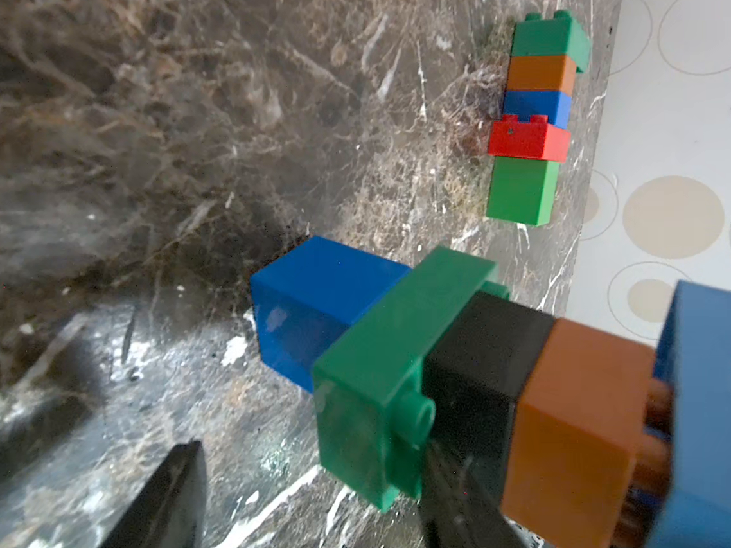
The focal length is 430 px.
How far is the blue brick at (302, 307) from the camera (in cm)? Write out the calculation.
Real span: about 4.4 cm
Edges: (262, 358), (351, 247)
Span in pixels = sqrt((351 - 262)^2 + (358 - 247)^2) = 142 px
Depth = focal length * real span / span in pixels = 430 * 4.4 / 142 = 13.3 cm
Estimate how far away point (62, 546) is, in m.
0.102
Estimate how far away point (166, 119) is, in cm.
10.4
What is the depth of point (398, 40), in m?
0.174
